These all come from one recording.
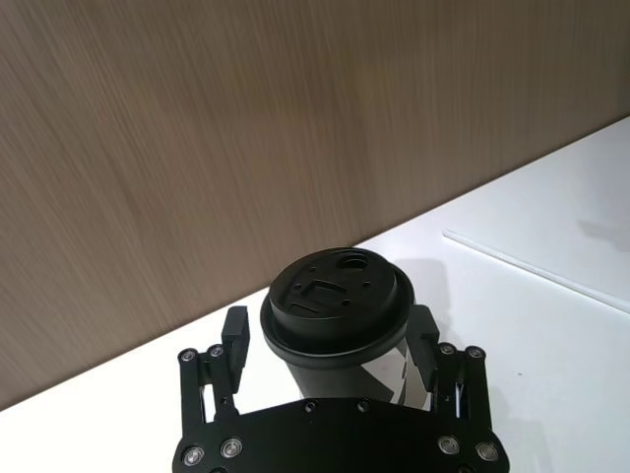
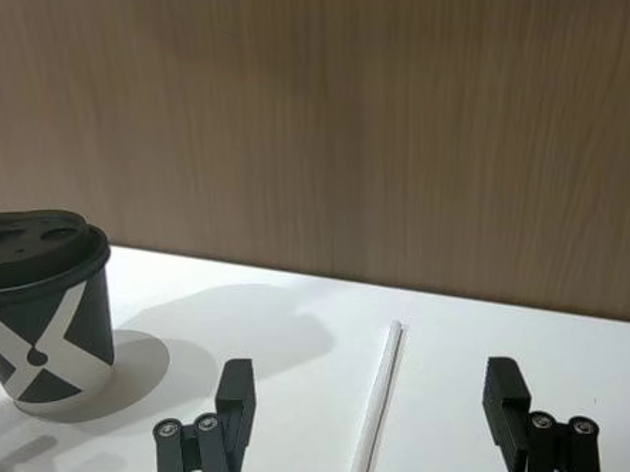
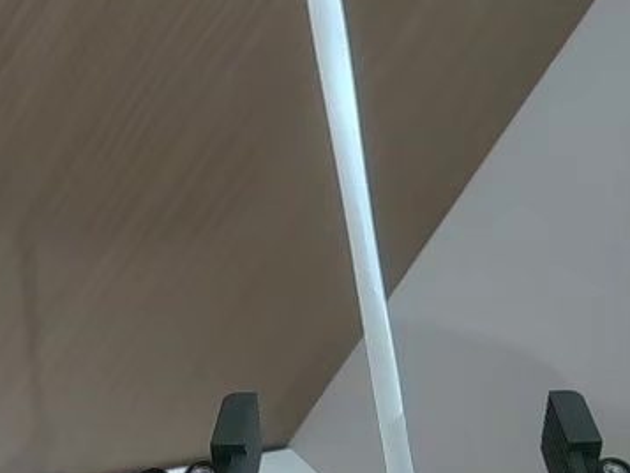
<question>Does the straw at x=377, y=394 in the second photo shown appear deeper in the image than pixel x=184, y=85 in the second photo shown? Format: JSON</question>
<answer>{"result": false}</answer>
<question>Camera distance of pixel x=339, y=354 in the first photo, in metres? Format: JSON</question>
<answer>{"result_m": 0.187}</answer>
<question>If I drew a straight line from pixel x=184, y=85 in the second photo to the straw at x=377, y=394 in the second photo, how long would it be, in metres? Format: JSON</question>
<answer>{"result_m": 0.279}</answer>
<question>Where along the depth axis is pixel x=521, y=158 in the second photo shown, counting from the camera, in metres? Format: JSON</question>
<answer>{"result_m": 0.378}</answer>
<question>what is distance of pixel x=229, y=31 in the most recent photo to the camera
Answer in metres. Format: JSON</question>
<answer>{"result_m": 0.383}</answer>
